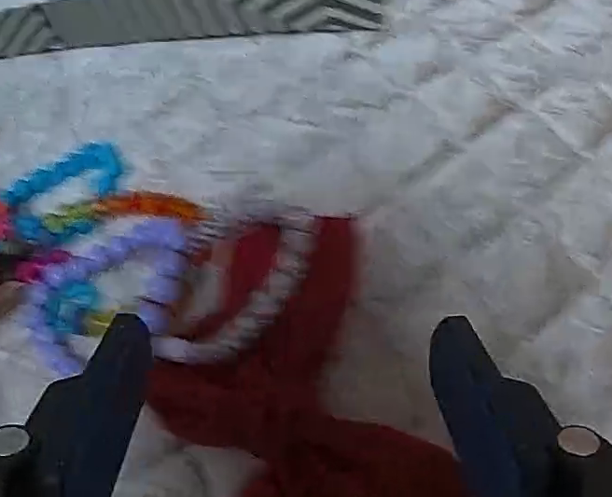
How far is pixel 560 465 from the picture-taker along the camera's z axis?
0.07 m

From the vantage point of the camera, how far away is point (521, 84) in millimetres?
212

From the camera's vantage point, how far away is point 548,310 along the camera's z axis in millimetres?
165

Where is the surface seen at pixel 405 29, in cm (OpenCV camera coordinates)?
(4.5, -9.7, 24.1)

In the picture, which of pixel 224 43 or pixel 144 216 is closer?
pixel 144 216

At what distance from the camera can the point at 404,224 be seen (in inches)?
7.59

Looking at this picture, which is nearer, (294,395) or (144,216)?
(294,395)

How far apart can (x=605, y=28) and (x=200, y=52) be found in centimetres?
19.1

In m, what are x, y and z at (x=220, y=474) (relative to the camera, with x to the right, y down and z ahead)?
(-0.024, 0.067, 0.159)

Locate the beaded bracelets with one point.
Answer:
(78, 257)

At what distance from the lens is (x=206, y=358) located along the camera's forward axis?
0.16 m

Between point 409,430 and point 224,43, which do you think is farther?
point 224,43

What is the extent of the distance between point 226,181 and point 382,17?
0.11 metres

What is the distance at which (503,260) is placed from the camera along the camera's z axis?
0.18 meters

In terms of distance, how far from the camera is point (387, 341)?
0.565 ft

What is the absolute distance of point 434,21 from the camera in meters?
0.24

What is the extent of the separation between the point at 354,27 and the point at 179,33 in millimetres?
87
